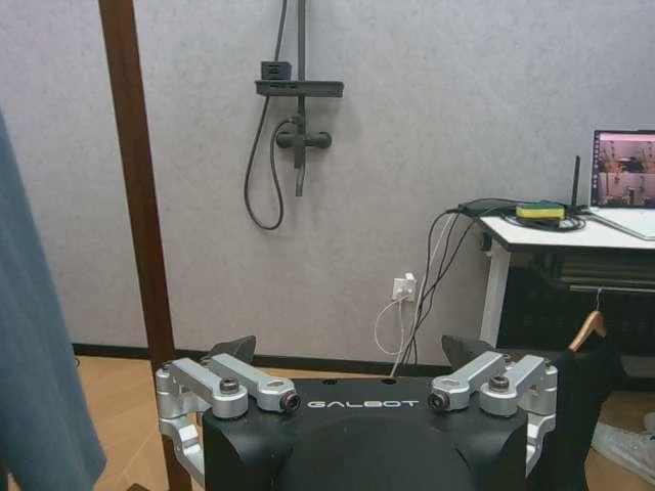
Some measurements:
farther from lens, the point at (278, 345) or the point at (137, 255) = point at (278, 345)
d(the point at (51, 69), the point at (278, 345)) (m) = 1.33
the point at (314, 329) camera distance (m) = 1.64
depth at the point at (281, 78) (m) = 1.26
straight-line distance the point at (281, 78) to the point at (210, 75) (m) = 0.30
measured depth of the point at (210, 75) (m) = 1.38
